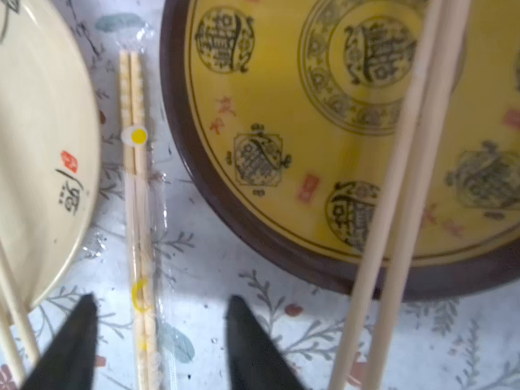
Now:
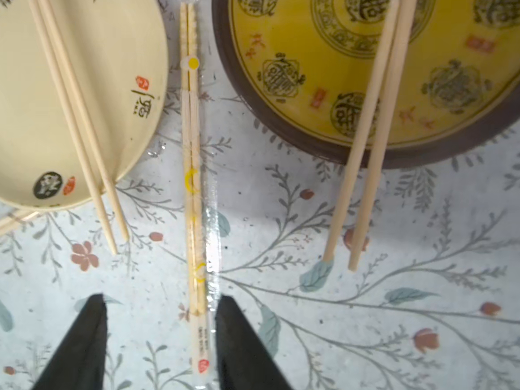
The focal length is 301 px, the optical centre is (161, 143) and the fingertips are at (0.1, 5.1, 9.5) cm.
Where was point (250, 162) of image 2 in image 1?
[219, 266]
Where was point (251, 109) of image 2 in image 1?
[218, 204]
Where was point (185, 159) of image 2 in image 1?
[131, 264]
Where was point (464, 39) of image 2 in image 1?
[503, 113]
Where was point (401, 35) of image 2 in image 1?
[434, 108]
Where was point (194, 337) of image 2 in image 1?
out of view
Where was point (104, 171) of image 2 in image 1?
[11, 294]
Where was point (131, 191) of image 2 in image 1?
[62, 301]
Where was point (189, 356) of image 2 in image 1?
out of view
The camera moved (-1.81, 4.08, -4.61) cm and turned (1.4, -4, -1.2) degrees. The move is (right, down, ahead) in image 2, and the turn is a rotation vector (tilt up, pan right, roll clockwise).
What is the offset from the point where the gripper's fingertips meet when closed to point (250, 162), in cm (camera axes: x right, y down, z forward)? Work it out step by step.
Match in image 1: (219, 266)
Lens distortion: small
Without the rotation = (219, 266) rotated by (-1.4, 4, 1.2) degrees = (239, 278)
Disparity in y = 278 - 162 = 116 px
Pixels from centre = 278 - 143 = 135 px
Depth = (focal length * move down - pixels from centre * move ahead) / disparity = (301 * 4.08 - 135 * (-4.61)) / 116 = (1228.08 - (-622.35)) / 116 = 1850.43 / 116 = 16.0 cm
Right of the camera = (x - centre x) * depth / focal length = (250 - 161) * 16.0 / 301 = 4.7 cm
Down from the camera = (y - centre y) * depth / focal length = (162 - 143) * 16.0 / 301 = 1.0 cm
From the fingertips = (right, down, depth) - fingertips = (4.7, 1.0, 16.0) - (0.1, 5.1, 9.5) = (4.6, -4.1, 6.5) cm
If I closed now, would that point be between the fingertips? no
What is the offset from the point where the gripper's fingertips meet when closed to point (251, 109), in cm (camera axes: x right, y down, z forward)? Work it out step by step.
Match in image 1: (218, 204)
Lens distortion: small
Without the rotation = (218, 204) rotated by (-1.4, 4, 1.2) degrees = (239, 214)
Disparity in y = 214 - 109 = 105 px
Pixels from centre = 214 - 143 = 71 px
Depth = (focal length * move down - pixels from centre * move ahead) / disparity = (301 * 4.08 - 71 * (-4.61)) / 105 = (1228.08 - (-327.31)) / 105 = 1555.39 / 105 = 14.8 cm
Right of the camera = (x - centre x) * depth / focal length = (251 - 161) * 14.8 / 301 = 4.4 cm
Down from the camera = (y - centre y) * depth / focal length = (109 - 143) * 14.8 / 301 = -1.7 cm
From the fingertips = (right, down, depth) - fingertips = (4.4, -1.7, 14.8) - (0.1, 5.1, 9.5) = (4.3, -6.8, 5.3) cm
If I closed now, would that point be between the fingertips? no
